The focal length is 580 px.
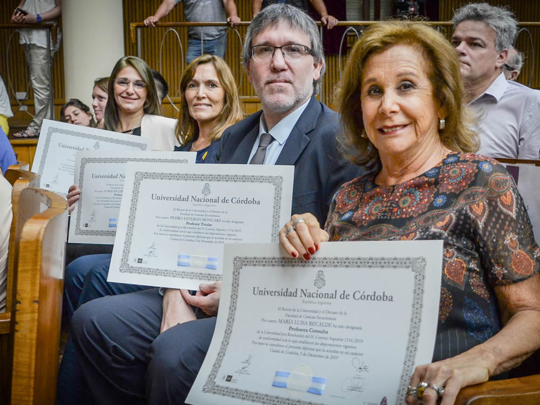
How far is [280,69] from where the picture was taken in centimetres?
186

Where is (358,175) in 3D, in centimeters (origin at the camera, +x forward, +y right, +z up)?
(167, 26, 8)

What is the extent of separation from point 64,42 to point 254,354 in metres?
5.77

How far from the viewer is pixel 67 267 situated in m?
2.45

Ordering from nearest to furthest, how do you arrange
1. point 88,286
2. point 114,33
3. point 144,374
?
point 144,374, point 88,286, point 114,33

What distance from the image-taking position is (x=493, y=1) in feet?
29.6

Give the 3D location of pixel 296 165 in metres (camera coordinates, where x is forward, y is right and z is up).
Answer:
(1.76, 0.08, 0.11)

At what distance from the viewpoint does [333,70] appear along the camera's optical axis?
8.52m

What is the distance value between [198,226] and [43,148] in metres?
1.30

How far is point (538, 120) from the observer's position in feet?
8.54

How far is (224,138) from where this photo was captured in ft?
6.91

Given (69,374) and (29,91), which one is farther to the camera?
(29,91)

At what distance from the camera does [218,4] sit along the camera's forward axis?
6.32m

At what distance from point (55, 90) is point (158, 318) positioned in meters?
8.48

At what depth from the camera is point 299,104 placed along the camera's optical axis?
1.89 meters

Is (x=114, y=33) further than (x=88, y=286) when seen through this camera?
Yes

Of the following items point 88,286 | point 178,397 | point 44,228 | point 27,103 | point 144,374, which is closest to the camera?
point 44,228

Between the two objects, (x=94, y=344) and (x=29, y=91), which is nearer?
(x=94, y=344)

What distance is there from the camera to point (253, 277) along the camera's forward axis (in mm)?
1153

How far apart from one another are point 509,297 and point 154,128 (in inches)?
101

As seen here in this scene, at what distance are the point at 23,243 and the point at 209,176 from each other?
592 millimetres

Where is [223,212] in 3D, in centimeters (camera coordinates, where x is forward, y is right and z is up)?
(147, -12, -3)

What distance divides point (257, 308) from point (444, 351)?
0.37m
